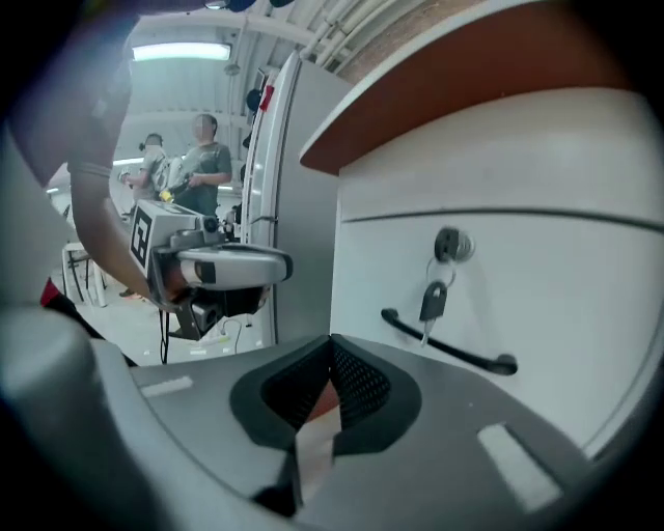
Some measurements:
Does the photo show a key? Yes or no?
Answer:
Yes
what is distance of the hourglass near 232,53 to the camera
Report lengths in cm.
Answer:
No hourglass in view, so I can't say.
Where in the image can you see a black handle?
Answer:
445,348
